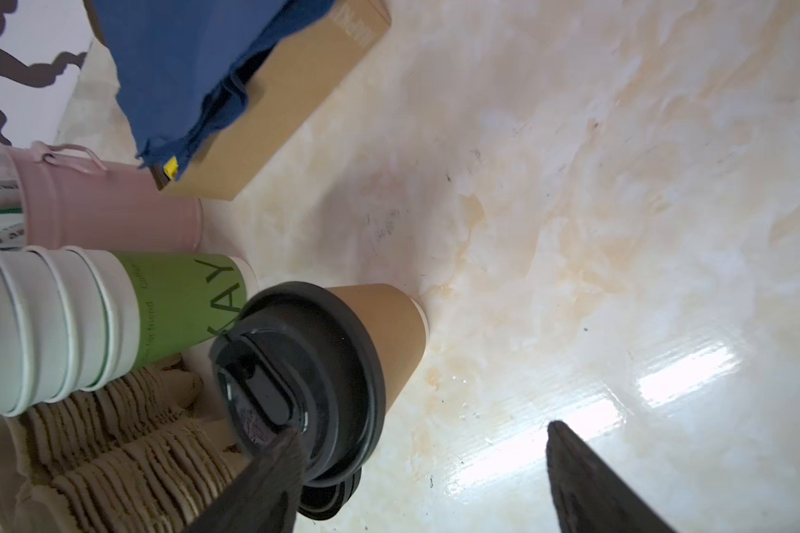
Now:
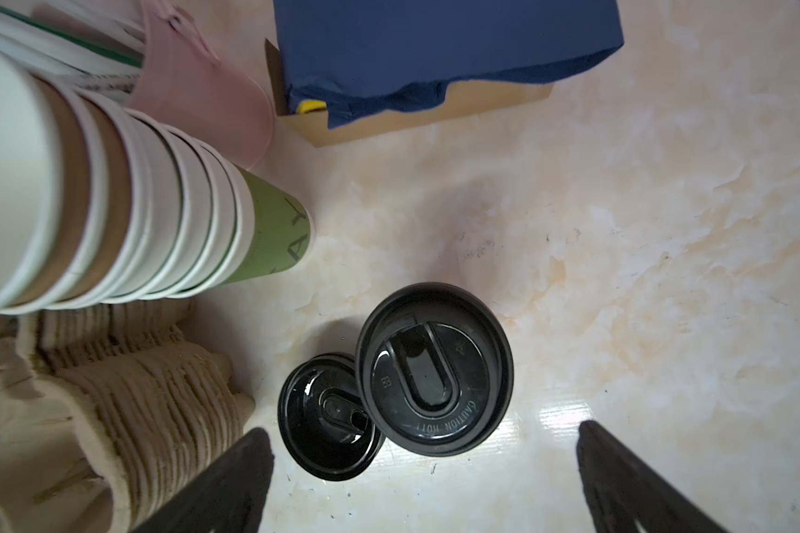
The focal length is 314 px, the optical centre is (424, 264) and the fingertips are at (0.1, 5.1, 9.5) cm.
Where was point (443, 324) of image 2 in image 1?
[256, 331]
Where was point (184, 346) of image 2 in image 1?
[177, 422]
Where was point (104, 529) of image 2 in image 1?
out of view
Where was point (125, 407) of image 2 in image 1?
[101, 497]
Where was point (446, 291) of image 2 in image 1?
[275, 293]
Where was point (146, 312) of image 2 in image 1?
[137, 403]
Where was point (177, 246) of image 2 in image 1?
[24, 351]
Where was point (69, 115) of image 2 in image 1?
out of view
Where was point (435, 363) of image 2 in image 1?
[269, 377]
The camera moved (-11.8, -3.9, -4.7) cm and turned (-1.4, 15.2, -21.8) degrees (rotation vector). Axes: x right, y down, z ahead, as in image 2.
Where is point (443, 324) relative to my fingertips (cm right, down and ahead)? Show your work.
Match in image 1: (256, 331)
Lens distortion: small
With the camera's turn undone = (256, 331) rotated by (1.4, -15.2, 21.8) degrees = (114, 237)
Disparity in x = 114 - 443 = -329 px
Pixels from centre = 114 - 424 = -310 px
Depth = (focal length · move right - pixels from centre · move ahead) / disparity = (314 · (-11.8) - (-310) · (-4.7)) / (-329) = (-3705.2 - 1457) / (-329) = -5162.2 / (-329) = 15.7 cm
Right of the camera ≈ 0.9 cm
Down from the camera ≈ 2.8 cm
From the fingertips = (right, down, depth) - fingertips = (0.9, 2.8, 15.7) - (0.1, 5.1, 9.5) = (0.8, -2.3, 6.2) cm
Between the fingers? no
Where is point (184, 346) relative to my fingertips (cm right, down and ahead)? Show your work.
Match in image 1: (177, 422)
Lens distortion: small
With the camera's turn undone = (177, 422) rotated by (1.4, -15.2, 21.8) degrees = (-56, 309)
Disparity in x = -56 - 184 = -240 px
Pixels from centre = -56 - 424 = -480 px
Depth = (focal length · move right - pixels from centre · move ahead) / disparity = (314 · (-11.8) - (-480) · (-4.7)) / (-240) = (-3705.2 - 2256) / (-240) = -5961.2 / (-240) = 24.8 cm
Right of the camera ≈ -19.0 cm
Down from the camera ≈ 6.1 cm
From the fingertips = (right, down, depth) - fingertips = (-19.0, 6.1, 24.8) - (0.1, 5.1, 9.5) = (-19.1, 1.0, 15.3) cm
Between the fingers? no
